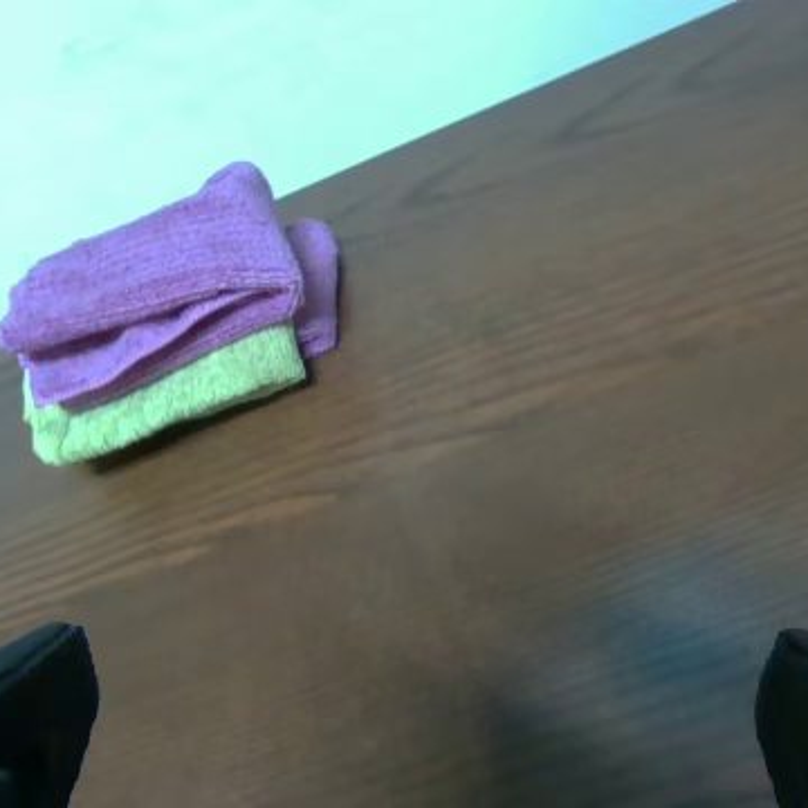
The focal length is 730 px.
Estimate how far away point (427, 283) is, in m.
0.43
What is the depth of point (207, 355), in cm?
37.5
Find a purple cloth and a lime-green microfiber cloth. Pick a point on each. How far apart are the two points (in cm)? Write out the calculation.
Purple cloth: at (167, 288), depth ≈ 35.5 cm
Lime-green microfiber cloth: at (250, 369), depth ≈ 37.7 cm
Gap across the image ≈ 5.2 cm
Depth gap = 37.7 − 35.5 = 2.2 cm
Distance = √(gap across the image² + depth gap²) = √(5.2² + 2.2²) = 5.6 cm
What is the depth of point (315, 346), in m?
0.41
